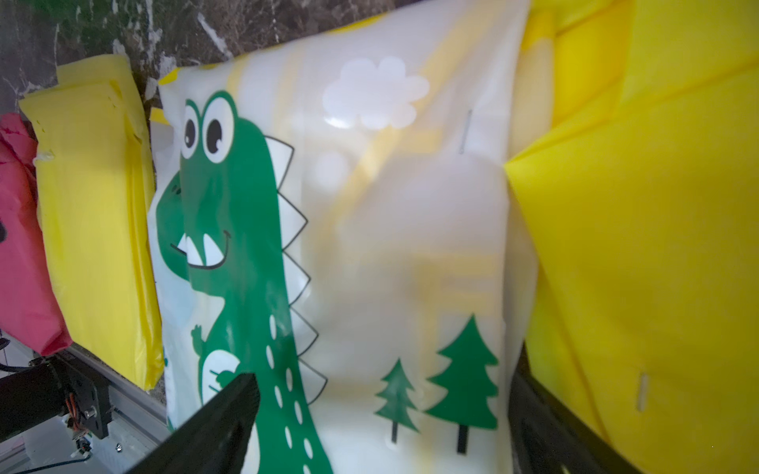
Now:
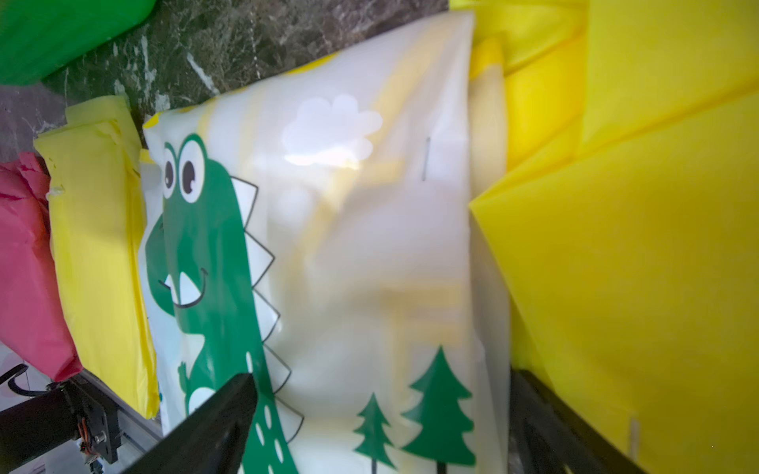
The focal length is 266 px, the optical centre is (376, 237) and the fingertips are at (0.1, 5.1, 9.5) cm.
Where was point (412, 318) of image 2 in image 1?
[445, 287]
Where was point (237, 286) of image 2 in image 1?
[265, 249]
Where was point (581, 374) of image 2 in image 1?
[598, 333]
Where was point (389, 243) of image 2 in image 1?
[424, 210]
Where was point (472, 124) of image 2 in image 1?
[515, 99]
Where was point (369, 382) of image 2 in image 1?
[396, 348]
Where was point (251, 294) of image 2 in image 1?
[280, 257]
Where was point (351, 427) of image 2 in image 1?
[374, 391]
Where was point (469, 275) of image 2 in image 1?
[504, 248]
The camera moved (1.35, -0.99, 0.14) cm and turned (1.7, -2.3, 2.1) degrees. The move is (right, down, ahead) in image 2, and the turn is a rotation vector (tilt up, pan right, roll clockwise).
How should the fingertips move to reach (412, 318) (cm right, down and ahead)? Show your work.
In image 1: (445, 287)
Lens distortion: small
Without the rotation = (445, 287) rotated by (-1.7, 2.3, -2.1) degrees = (459, 293)
Disparity in x = 459 - 412 = 47 px
Pixels from centre = 459 - 376 = 83 px
Depth = (focal length * move right - pixels from centre * move ahead) / disparity = (266 * 1.35 - 83 * 0.14) / 47 = (359.1 - 11.62) / 47 = 347.48 / 47 = 7.4 cm
Right of the camera = (x - centre x) * depth / focal length = (412 - 376) * 7.4 / 266 = 1.0 cm
Down from the camera = (y - centre y) * depth / focal length = (318 - 237) * 7.4 / 266 = 2.3 cm
Offset = (right, down, depth) - fingertips = (1.0, 2.3, 7.4) - (0.1, 5.1, 9.5) = (0.9, -2.8, -2.1) cm
Would the fingertips close on that exact spot? no
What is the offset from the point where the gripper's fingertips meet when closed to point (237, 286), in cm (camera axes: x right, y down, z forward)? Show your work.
In image 1: (265, 249)
Lens distortion: small
Without the rotation = (265, 249) rotated by (-1.7, 2.3, -2.1) degrees = (278, 260)
Disparity in x = 278 - 237 = 41 px
Pixels from centre = 278 - 376 = -98 px
Depth = (focal length * move right - pixels from centre * move ahead) / disparity = (266 * 1.35 - (-98) * 0.14) / 41 = (359.1 - (-13.72)) / 41 = 372.82 / 41 = 9.1 cm
Right of the camera = (x - centre x) * depth / focal length = (237 - 376) * 9.1 / 266 = -4.8 cm
Down from the camera = (y - centre y) * depth / focal length = (286 - 237) * 9.1 / 266 = 1.7 cm
Offset = (right, down, depth) - fingertips = (-4.8, 1.7, 9.1) - (0.1, 5.1, 9.5) = (-4.9, -3.4, -0.4) cm
Would the fingertips close on that exact spot? no
